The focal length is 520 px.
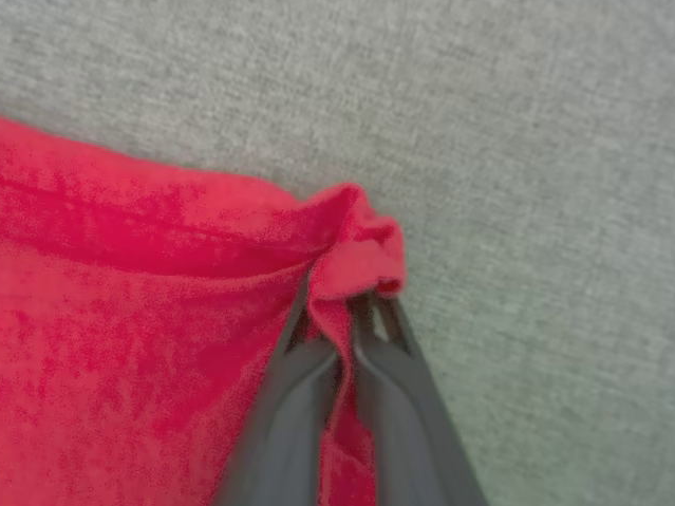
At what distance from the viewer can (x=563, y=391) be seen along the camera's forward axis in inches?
4.19

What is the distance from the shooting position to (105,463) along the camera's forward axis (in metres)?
0.092

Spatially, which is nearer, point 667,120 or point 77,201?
point 77,201

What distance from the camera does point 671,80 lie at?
0.359 ft

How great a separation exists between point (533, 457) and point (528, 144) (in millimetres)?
64

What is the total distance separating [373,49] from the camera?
10.1 cm

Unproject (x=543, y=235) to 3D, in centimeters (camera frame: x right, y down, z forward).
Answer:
(4.2, -0.4, 10.5)

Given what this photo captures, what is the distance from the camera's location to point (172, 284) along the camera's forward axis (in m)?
0.093

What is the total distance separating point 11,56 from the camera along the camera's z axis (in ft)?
0.303

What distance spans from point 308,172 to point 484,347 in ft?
0.162

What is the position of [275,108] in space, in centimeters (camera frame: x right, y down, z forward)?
(-1.2, -2.8, 9.8)

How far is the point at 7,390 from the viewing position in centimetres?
8.9

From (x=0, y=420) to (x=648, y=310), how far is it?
0.127 m

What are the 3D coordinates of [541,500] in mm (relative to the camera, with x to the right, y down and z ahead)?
(42, 51, 107)

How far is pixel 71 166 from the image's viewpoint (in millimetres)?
89

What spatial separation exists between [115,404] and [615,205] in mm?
106

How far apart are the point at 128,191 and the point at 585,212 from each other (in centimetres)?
9.0

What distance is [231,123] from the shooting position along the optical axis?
97mm

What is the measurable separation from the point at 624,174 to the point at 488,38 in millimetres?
41
